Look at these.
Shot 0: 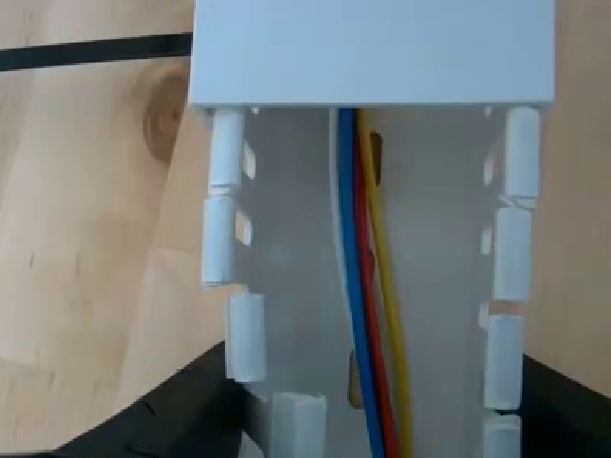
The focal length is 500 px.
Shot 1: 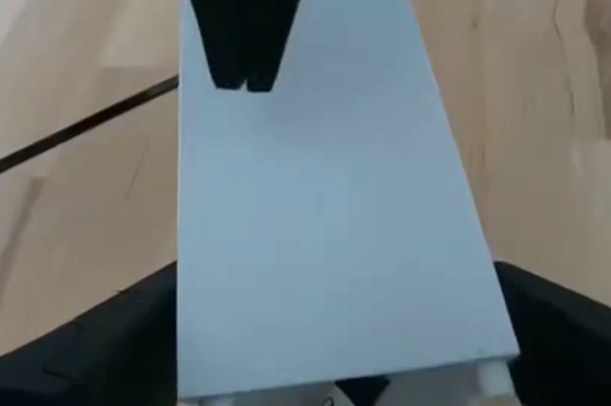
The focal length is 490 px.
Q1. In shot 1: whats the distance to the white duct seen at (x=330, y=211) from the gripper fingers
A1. 2.4 cm.

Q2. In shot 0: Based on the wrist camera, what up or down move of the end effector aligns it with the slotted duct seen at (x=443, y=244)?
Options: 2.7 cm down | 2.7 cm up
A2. 2.7 cm up

